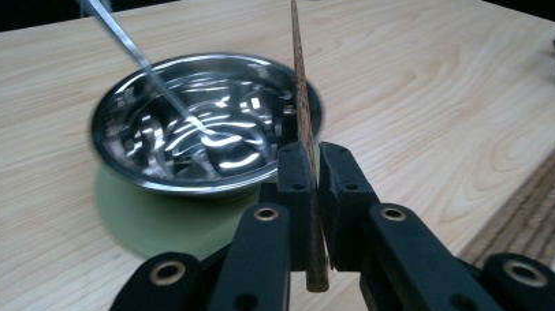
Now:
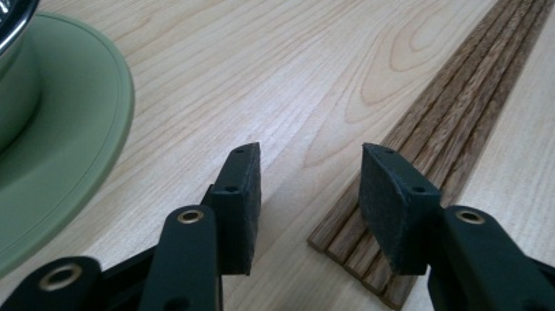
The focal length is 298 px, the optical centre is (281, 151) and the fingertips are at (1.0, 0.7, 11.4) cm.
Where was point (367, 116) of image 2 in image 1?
[479, 197]
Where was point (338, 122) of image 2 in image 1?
[460, 197]
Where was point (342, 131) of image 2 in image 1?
[464, 204]
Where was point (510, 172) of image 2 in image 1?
out of view
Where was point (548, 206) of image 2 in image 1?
out of view
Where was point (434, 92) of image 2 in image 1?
[528, 189]
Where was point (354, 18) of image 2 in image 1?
[462, 130]
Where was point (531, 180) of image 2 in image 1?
out of view
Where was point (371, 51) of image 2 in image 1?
[476, 154]
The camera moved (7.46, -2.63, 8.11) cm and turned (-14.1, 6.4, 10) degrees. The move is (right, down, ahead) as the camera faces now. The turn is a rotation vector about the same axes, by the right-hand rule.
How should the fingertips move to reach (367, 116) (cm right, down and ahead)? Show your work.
In image 1: (479, 197)
Lens distortion: small
Corrected for the turn = (479, 197) rotated by (14.1, -6.4, -10) degrees = (434, 93)
Shift in x = 434 - 367 = 67 px
Pixels from centre = 434 - 281 = 153 px
Depth = (focal length * move right - pixels from centre * move ahead) / shift = (298 * 7.46 - 153 * 8.11) / 67 = (2223.08 - 1240.83) / 67 = 982.25 / 67 = 14.7 cm
Right of the camera = (x - centre x) * depth / focal length = (367 - 281) * 14.7 / 298 = 4.2 cm
Down from the camera = (y - centre y) * depth / focal length = (116 - 151) * 14.7 / 298 = -1.7 cm
Offset = (right, down, depth) - fingertips = (4.2, -1.7, 14.7) - (1.0, 0.7, 11.4) = (3.2, -2.4, 3.3) cm
Between the fingers? no
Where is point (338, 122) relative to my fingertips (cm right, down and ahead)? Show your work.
In image 1: (460, 197)
Lens distortion: small
Corrected for the turn = (460, 197) rotated by (14.1, -6.4, -10) degrees = (417, 96)
Shift in x = 417 - 338 = 79 px
Pixels from centre = 417 - 281 = 136 px
Depth = (focal length * move right - pixels from centre * move ahead) / shift = (298 * 7.46 - 136 * 8.11) / 79 = (2223.08 - 1102.96) / 79 = 1120.12 / 79 = 14.2 cm
Right of the camera = (x - centre x) * depth / focal length = (338 - 281) * 14.2 / 298 = 2.7 cm
Down from the camera = (y - centre y) * depth / focal length = (122 - 151) * 14.2 / 298 = -1.4 cm
Offset = (right, down, depth) - fingertips = (2.7, -1.4, 14.2) - (1.0, 0.7, 11.4) = (1.7, -2.1, 2.8) cm
Between the fingers? no
